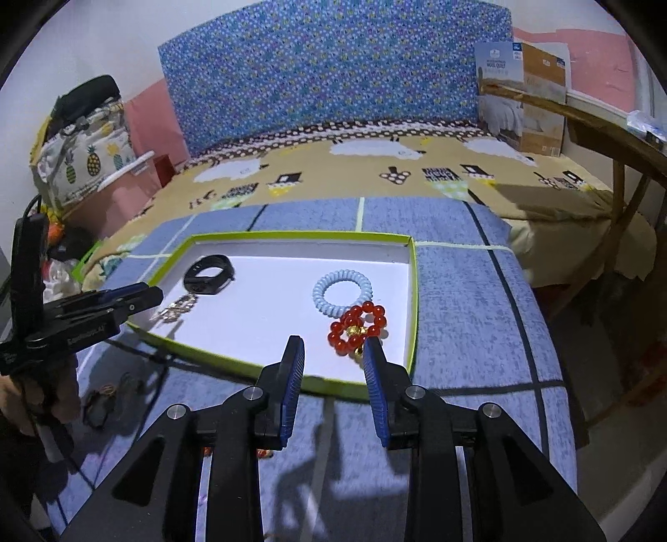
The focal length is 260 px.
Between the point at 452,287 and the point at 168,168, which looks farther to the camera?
the point at 168,168

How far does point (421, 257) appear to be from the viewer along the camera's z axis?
0.839ft

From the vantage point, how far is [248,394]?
0.075 metres

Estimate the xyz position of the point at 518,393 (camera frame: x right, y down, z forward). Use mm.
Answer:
(136, 83, 136)

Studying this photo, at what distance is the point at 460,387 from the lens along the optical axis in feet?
0.501

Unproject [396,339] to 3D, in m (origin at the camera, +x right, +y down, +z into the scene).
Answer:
(0.050, 0.047, 0.193)

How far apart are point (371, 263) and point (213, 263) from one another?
187mm

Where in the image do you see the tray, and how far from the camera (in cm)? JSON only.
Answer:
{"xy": [278, 306], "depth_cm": 23.4}

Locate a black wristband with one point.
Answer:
(209, 275)

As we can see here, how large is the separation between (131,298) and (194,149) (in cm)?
147.9

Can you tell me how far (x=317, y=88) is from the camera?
1.024m

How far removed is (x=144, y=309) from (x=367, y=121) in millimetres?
1313

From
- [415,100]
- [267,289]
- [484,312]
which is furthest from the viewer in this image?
[415,100]

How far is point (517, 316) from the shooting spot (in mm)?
184

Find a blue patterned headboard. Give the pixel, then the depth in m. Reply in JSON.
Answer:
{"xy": [325, 84], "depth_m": 1.005}

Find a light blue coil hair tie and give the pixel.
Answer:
(342,292)

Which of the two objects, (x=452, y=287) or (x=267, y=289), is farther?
(x=267, y=289)

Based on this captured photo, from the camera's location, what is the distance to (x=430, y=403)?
0.229ft

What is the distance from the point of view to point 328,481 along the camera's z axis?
122 millimetres

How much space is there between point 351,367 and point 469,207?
0.937ft

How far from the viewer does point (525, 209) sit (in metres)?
0.417
